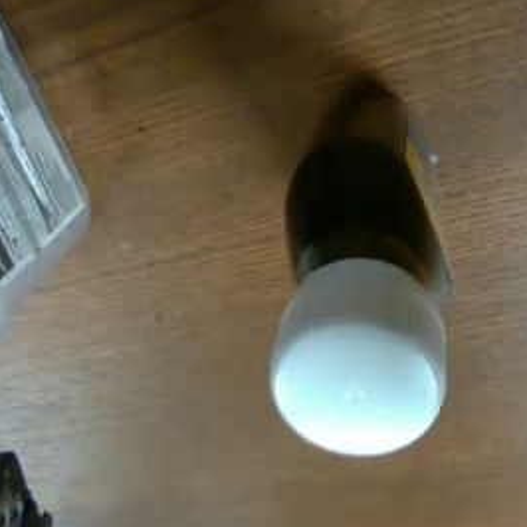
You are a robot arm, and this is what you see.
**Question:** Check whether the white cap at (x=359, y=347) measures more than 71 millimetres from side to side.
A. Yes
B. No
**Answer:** B

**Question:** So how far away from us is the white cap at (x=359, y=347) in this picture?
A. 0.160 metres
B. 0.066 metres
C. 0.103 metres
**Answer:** C

